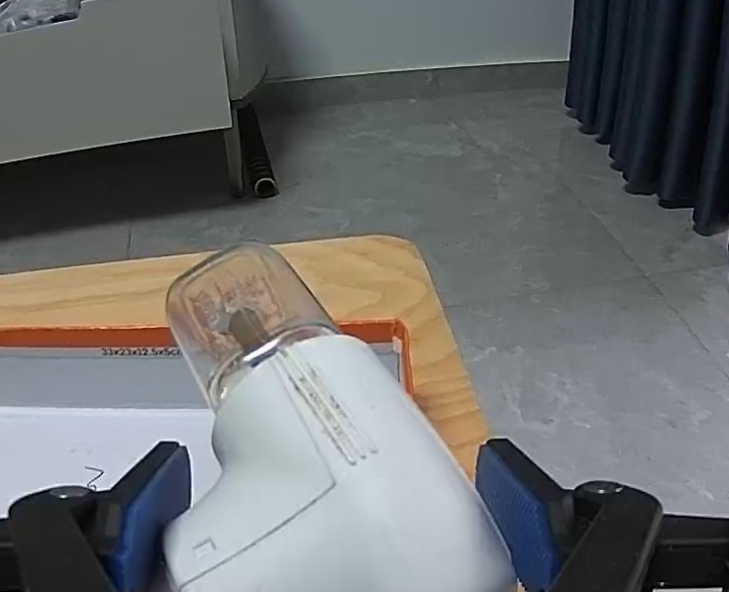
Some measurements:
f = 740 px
- When you look at this photo, can you tell me which of the two, the spot at pixel <88, 300> or the spot at pixel <543, 8>, is positioned farther away from the camera that took it? Return JSON.
- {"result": "spot at pixel <543, 8>"}
- I'd like to know which is nearer the camera: the spot at pixel <359, 100> or the spot at pixel <330, 280>. Return JSON.
- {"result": "spot at pixel <330, 280>"}
- Tell me if the spot at pixel <417, 448> is beyond 20 cm from the camera. Return JSON.
- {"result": false}
- what's the real distance the spot at pixel <330, 280> to the spot at pixel <359, 100>
Measure in cm. Roughly is fine. Return JSON.
- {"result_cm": 127}
